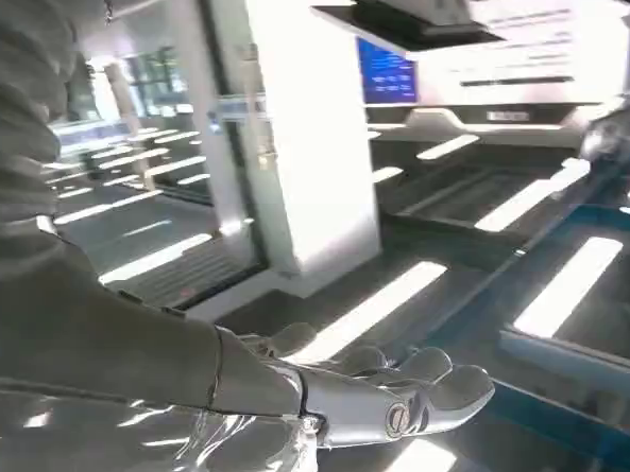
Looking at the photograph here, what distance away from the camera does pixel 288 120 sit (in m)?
3.23

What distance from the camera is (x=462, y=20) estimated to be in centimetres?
111.0

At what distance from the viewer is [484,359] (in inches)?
94.37

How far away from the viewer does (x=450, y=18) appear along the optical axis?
1.08 meters

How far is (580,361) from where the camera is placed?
2099mm
